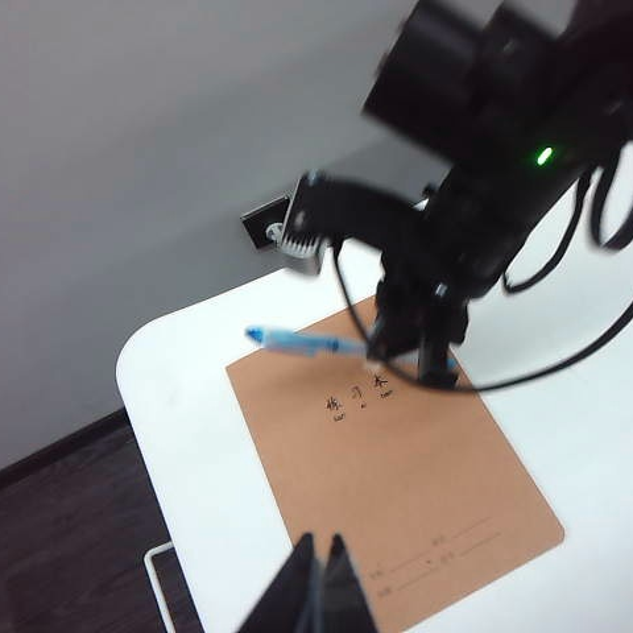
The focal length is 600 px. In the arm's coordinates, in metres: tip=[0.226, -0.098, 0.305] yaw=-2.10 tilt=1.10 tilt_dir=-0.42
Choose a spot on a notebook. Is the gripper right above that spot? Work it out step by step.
Notebook: pixel (393, 462)
Spot straight below the gripper: below the image
Offset right in the image ≈ -0.050 m
Offset up in the image ≈ 0.139 m
Image right, in the arm's axes = (cos(yaw), sin(yaw)) = (cos(-2.10), sin(-2.10)) = (-0.505, -0.863)
Image up, in the arm's axes = (-sin(yaw), cos(yaw)) = (0.863, -0.505)
Move = offset right × image right + offset up × image up = -0.050 × (-0.505, -0.863) + 0.139 × (0.863, -0.505) = (0.145, -0.027) m
Goal = tip + move = (0.226, -0.098) + (0.145, -0.027) = (0.371, -0.125) m
Length of the move = √(0.145² + (-0.027)²) = 0.147 m
Lined up (within 0.02 m)? 0.147 ≥ 0.02, so no
